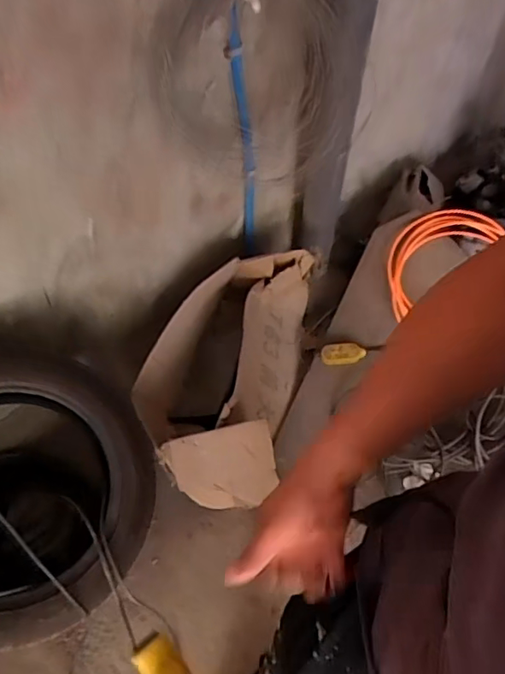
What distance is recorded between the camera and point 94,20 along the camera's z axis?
1.069 metres

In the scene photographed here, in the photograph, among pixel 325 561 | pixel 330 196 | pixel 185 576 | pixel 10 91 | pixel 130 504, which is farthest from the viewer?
pixel 330 196

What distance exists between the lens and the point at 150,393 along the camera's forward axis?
1.408m

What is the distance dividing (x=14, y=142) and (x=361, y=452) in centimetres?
98.1

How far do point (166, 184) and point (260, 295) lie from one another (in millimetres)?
407

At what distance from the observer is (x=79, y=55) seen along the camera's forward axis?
3.584ft

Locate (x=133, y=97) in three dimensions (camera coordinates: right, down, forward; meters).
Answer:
(-0.255, -0.508, 1.178)

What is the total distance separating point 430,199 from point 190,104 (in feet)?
3.168

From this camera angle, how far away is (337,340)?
5.529ft

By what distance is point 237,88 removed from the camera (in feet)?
4.391

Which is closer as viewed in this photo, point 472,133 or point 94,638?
point 94,638

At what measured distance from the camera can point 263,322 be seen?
1.573 meters

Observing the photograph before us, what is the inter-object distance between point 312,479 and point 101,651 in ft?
3.245

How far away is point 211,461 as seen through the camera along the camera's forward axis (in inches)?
51.34

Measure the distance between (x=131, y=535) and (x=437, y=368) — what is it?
0.928m

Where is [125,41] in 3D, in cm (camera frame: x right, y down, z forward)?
(-25.7, -59.1, 111.5)

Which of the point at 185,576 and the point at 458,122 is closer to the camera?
the point at 185,576

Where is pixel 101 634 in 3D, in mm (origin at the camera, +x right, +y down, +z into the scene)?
(-349, 686, 1184)

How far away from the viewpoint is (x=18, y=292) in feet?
4.136

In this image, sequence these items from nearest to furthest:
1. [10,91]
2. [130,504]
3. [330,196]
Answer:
[10,91], [130,504], [330,196]

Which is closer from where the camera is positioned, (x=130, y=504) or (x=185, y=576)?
(x=130, y=504)

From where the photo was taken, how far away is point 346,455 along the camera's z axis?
0.468 m

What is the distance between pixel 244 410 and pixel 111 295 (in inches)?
18.67
